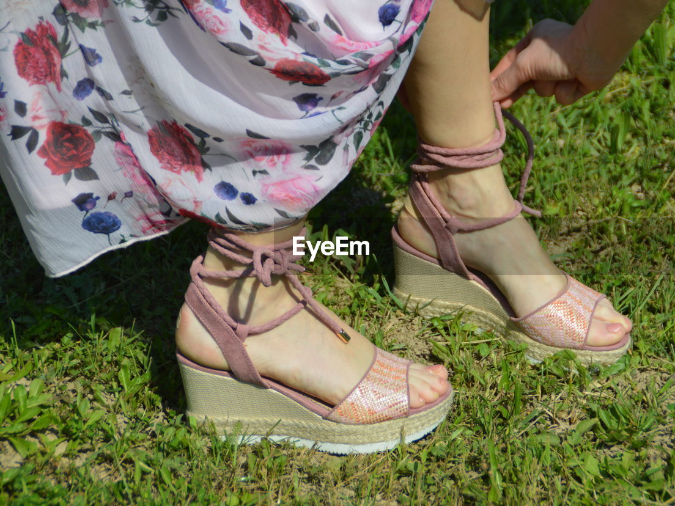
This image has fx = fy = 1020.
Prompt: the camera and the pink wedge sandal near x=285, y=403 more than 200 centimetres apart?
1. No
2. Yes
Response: 1

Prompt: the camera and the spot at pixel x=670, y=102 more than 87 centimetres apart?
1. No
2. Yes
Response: 2

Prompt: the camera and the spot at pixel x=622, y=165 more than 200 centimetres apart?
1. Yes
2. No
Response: 2

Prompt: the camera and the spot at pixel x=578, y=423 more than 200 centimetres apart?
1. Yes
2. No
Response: 2

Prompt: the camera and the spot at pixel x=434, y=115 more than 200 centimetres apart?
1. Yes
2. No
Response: 2

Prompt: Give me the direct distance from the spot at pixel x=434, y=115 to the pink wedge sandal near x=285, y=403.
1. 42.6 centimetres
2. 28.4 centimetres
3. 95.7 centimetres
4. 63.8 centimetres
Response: 2

